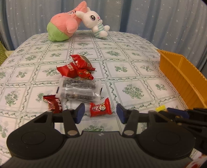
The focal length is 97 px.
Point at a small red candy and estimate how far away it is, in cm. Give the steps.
Location: (101, 109)
Opposite edges: (89, 108), (110, 106)
Apparent size = √((110 - 89)² + (108 - 106)²) = 21 px
True size ≈ 3.8 cm
Depth = focal length · true size / apparent size = 97 · 3.8 / 21 = 17.6 cm
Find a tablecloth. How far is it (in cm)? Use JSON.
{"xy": [129, 72], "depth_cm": 28.0}
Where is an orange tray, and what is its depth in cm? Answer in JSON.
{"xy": [181, 77], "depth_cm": 21.1}
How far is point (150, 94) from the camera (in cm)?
22.3
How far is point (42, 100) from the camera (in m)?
0.178
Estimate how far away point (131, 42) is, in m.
0.487
